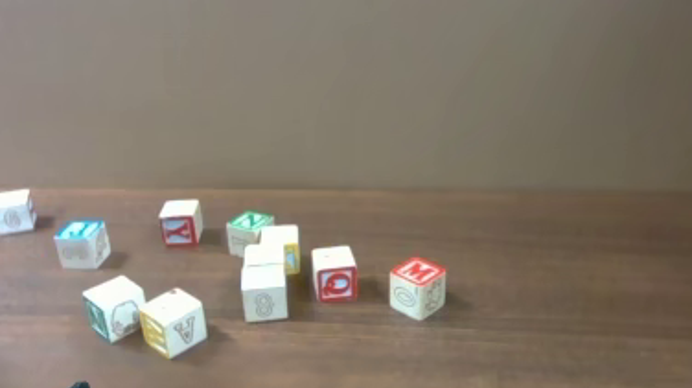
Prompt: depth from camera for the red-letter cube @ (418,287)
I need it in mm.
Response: It's roughly 412 mm from the lens.

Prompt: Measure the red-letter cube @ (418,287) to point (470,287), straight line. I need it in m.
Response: I'd say 0.062 m.

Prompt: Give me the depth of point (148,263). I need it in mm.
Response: The camera is 509 mm from point (148,263).

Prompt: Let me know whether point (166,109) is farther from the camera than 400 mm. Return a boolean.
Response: true

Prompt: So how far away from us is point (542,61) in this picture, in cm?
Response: 56.5 cm, roughly.

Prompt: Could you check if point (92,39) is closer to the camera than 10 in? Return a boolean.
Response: false

